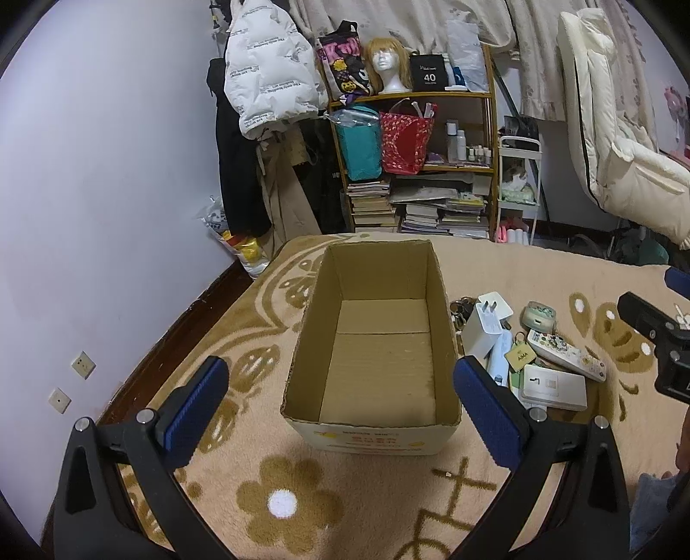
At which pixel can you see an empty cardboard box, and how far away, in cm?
[444,310], 25.5 cm

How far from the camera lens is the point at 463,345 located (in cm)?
32.8

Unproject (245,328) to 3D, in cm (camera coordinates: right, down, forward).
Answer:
(-17.2, 8.3, 45.0)

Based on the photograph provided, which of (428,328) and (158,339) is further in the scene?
(158,339)

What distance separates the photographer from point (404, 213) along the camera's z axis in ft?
3.97

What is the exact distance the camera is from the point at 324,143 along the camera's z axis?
1161mm

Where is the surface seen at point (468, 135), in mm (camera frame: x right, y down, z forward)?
(594, -682, 1009)

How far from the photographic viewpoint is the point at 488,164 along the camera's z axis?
0.93m

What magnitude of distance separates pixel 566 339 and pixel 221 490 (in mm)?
506

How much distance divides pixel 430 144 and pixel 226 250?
3.729ft

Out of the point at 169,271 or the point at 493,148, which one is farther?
the point at 169,271

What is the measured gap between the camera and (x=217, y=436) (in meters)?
0.28

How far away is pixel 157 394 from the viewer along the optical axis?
1.159ft

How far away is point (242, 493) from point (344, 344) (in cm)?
24.2

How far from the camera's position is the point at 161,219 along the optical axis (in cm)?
92.9

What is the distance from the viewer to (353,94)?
2.909ft

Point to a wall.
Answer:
[86, 193]

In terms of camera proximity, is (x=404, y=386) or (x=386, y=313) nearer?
(x=404, y=386)

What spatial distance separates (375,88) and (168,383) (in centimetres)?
121.1
